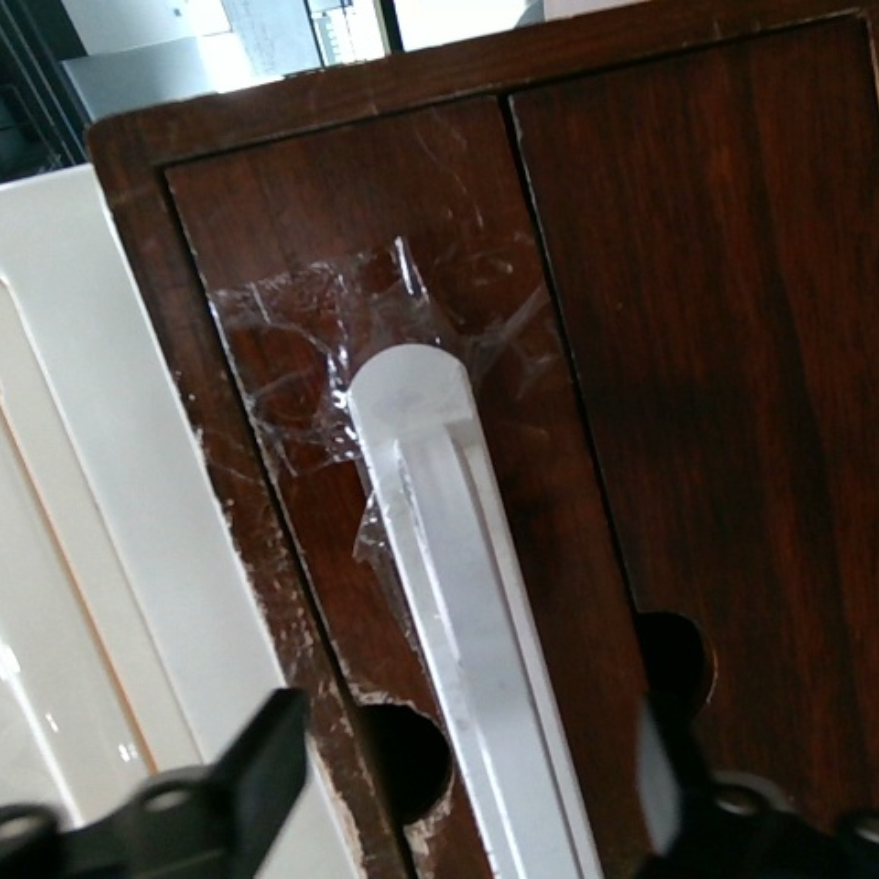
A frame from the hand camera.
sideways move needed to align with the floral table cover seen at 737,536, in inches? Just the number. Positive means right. not found
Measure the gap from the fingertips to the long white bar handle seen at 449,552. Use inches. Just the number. 1.2
